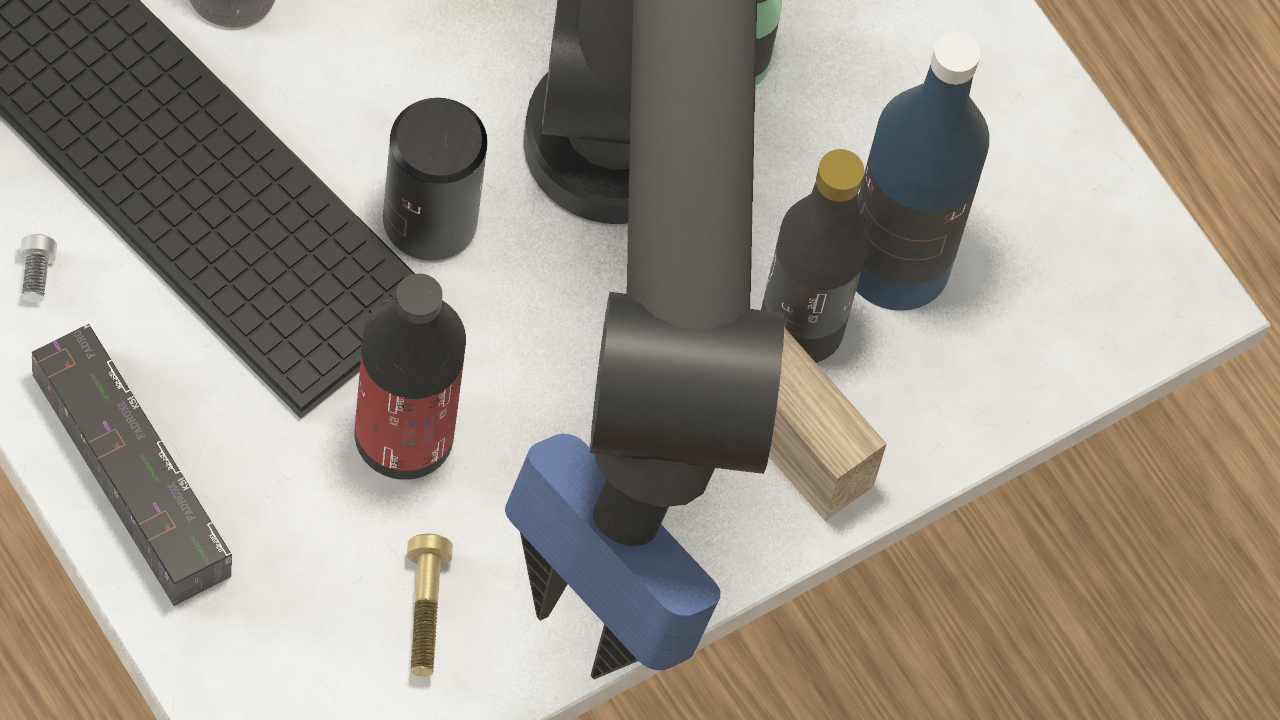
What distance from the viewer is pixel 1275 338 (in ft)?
14.951

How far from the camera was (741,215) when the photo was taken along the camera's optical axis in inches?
123.32

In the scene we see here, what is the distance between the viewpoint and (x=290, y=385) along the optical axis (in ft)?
11.780

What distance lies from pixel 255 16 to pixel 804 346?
0.457 m

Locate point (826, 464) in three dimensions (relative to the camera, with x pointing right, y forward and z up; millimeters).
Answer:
(125, 3538, -70)

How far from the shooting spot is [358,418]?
3551 mm

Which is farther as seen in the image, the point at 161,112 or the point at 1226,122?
the point at 1226,122

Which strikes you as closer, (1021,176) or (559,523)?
(559,523)

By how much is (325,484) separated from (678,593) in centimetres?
44.1

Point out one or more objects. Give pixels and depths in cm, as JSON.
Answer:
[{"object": "bottle", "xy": [409, 381], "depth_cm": 344.7}]

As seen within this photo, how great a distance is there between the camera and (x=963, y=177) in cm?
350.7

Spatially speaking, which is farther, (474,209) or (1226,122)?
(1226,122)

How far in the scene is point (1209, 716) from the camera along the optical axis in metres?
4.397

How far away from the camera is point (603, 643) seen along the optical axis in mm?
3272

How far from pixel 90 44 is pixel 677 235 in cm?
71.7

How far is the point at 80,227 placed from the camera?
11.958 feet

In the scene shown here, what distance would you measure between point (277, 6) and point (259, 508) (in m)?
0.389

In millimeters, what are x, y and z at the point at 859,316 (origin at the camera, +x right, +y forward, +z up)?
(152, 3667, 30)
